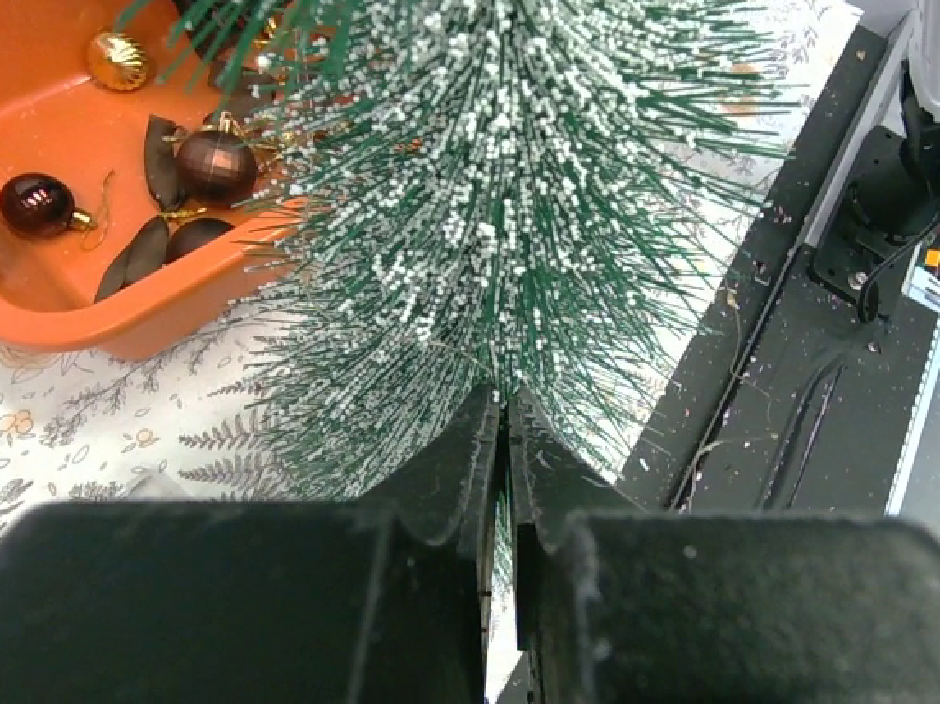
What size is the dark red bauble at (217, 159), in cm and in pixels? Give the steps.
True size ≈ 4.5 cm
Endpoints: (217, 132), (217, 205)
Apparent size = 205 - 132 = 73 px
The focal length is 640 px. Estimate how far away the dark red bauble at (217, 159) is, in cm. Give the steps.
Depth = focal length * true size / apparent size = 640 * 4.5 / 73 = 39.5 cm
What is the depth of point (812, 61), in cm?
61.8
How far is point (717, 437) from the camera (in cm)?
42.3
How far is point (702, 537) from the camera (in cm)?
3.5
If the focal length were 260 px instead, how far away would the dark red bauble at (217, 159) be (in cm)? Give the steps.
Depth = focal length * true size / apparent size = 260 * 4.5 / 73 = 16.0 cm
